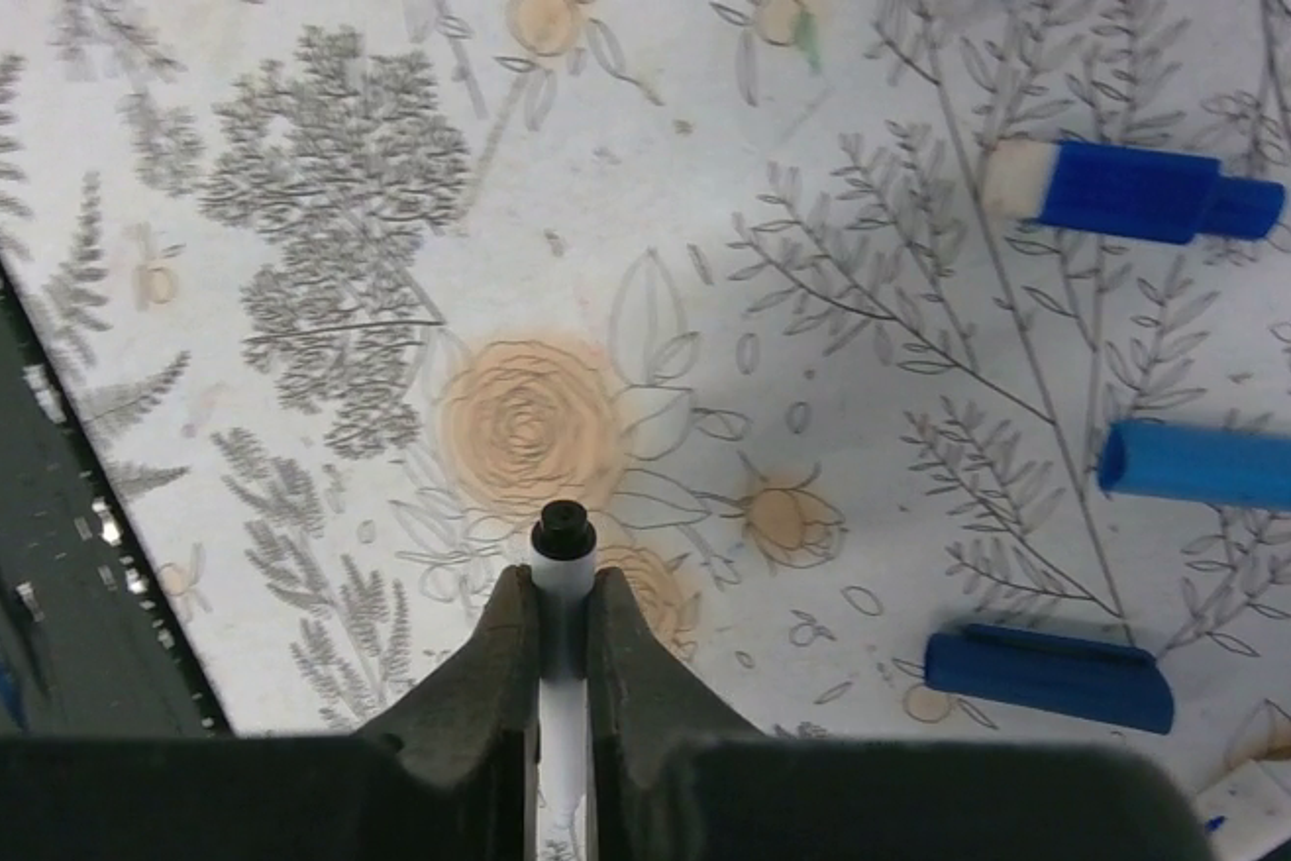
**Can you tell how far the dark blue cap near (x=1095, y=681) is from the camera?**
153 mm

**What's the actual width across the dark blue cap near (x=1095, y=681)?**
14 mm

